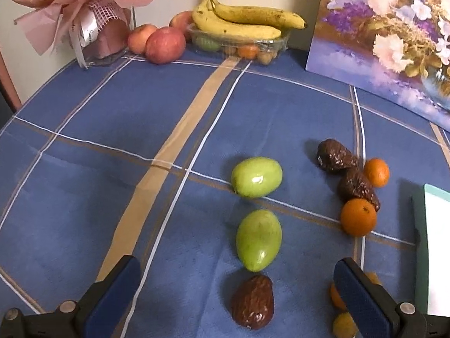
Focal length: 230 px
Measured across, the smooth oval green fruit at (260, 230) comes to 3.6 centimeters.
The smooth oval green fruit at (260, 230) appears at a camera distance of 17.8 centimeters.
